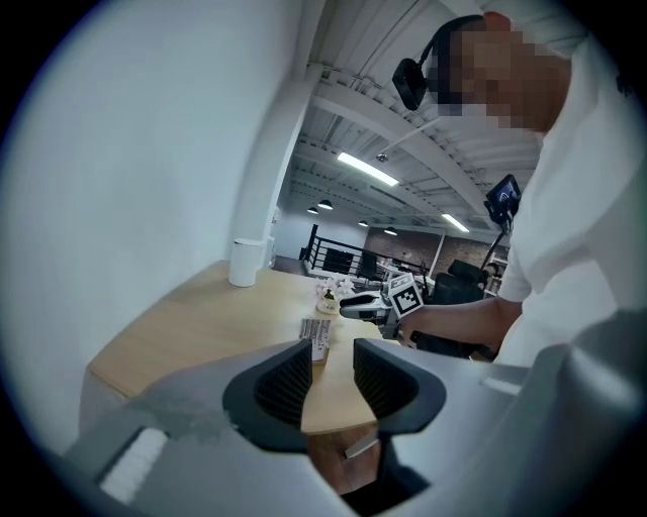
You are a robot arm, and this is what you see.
The card located at 316,333 is how far from the camera? Measure in m. A rough figure will do. Tell me briefly. Approximately 0.4 m.
What's the range from the camera to the surface at 375,168? Measure in m. A rough figure will do. Answer in a sentence. I'd say 2.4 m.
Tell me how far into the scene the surface at 307,232 sits, measured from the camera. Measure in m. A rough figure will do. Answer in a sentence. The depth is 4.9 m.
How far away from the viewer does the surface at 340,326 sit? Measure in m. A rough figure will do. Tell me briefly. About 0.6 m.
For this image, determine the depth of the surface at 387,273. Measure in m. A rough figure will do. Tell me briefly. Estimated at 3.6 m.
ok so the surface at 307,139 and the surface at 374,392, which one is further away from the camera in this shot
Tell me briefly. Probably the surface at 307,139.
need distance the card located at 316,333 to the surface at 374,392
Measure in m. A rough figure will do. Tell me briefly. Estimated: 0.4 m.
